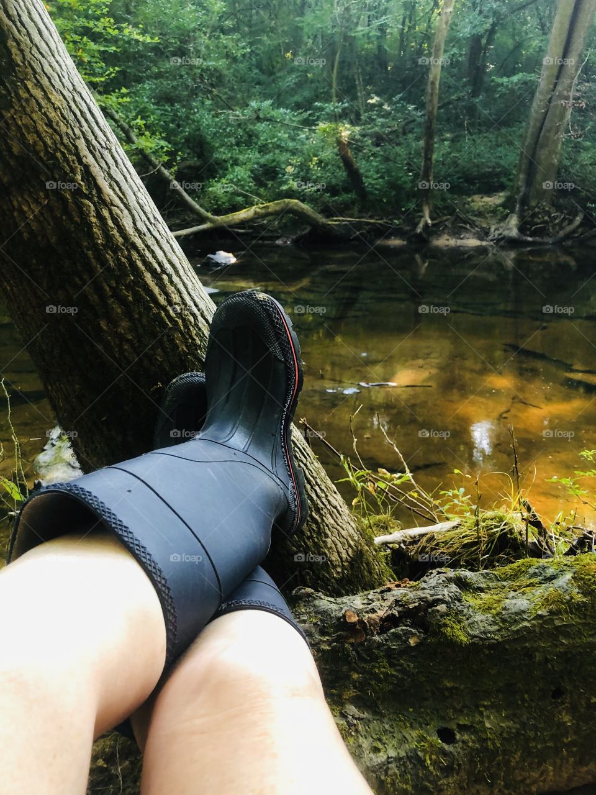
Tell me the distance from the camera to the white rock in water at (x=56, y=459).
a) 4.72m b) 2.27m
b) 2.27m
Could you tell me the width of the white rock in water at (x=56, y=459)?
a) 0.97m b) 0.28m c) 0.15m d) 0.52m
c) 0.15m
